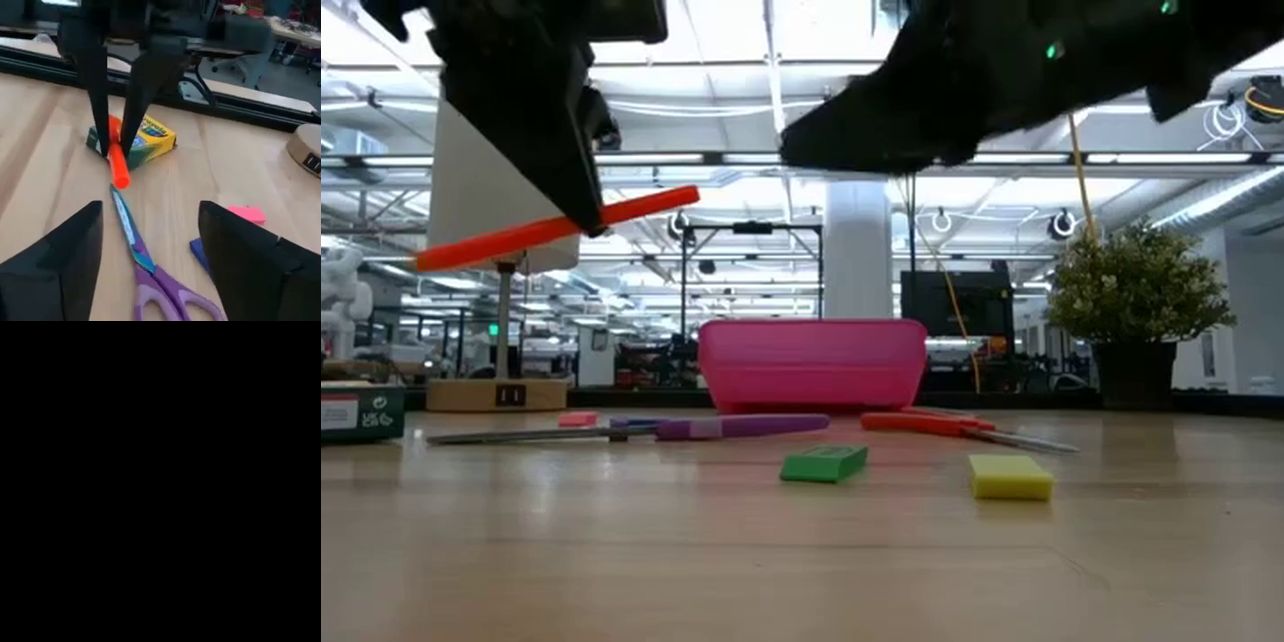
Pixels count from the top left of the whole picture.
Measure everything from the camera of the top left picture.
Q1. In gripper coordinates, how is the purple-handled scissors at x=152, y=271 offset from the fingertips?
A1. right by 1.6cm, then down by 12.1cm, then forward by 10.7cm

